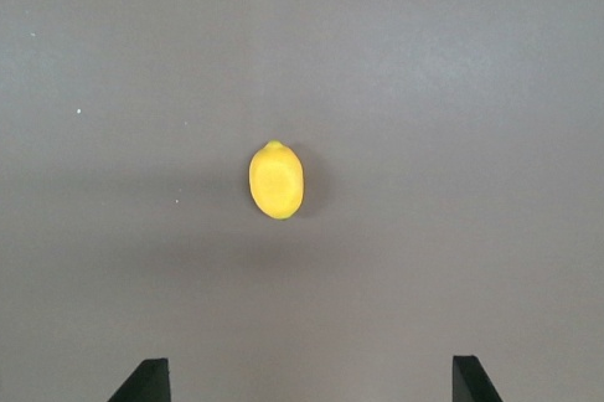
Query: What is the current distance between the fingertips and the smooth oval yellow lemon (centimetres)? Answer in a sentence.
Result: Distance from the claw tips to the smooth oval yellow lemon is estimated at 39.0 cm.
